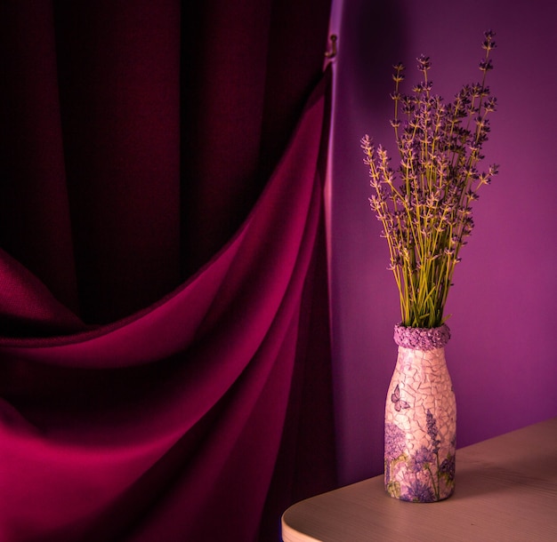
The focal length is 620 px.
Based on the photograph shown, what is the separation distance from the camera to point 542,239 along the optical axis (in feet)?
4.39

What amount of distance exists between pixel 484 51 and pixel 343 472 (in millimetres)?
989

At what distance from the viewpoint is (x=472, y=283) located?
1397 millimetres

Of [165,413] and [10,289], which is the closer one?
[10,289]

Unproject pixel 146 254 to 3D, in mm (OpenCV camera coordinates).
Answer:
(-230, -29, 1087)

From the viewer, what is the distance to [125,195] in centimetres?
106

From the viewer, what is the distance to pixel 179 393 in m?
1.02

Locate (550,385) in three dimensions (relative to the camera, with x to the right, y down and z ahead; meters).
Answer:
(0.59, 0.25, 1.35)

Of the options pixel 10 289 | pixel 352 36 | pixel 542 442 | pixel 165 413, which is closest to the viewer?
pixel 10 289

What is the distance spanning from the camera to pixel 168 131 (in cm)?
107

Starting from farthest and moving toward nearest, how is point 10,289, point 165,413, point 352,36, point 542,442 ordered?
point 352,36 → point 542,442 → point 165,413 → point 10,289

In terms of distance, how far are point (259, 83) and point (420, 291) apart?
0.52 meters

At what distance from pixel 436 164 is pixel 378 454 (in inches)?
30.0

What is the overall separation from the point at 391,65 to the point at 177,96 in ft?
1.88

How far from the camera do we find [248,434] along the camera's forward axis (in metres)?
1.19

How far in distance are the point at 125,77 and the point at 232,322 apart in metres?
0.46

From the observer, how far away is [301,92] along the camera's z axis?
1317 millimetres

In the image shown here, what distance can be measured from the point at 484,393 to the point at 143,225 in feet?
2.76

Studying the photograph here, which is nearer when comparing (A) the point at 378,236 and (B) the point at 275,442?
(B) the point at 275,442

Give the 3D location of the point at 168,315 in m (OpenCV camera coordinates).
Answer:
(-0.17, 0.07, 0.99)

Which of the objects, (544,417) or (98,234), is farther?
(544,417)

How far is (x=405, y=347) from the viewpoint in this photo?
0.96 metres

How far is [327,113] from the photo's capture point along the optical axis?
4.39 feet
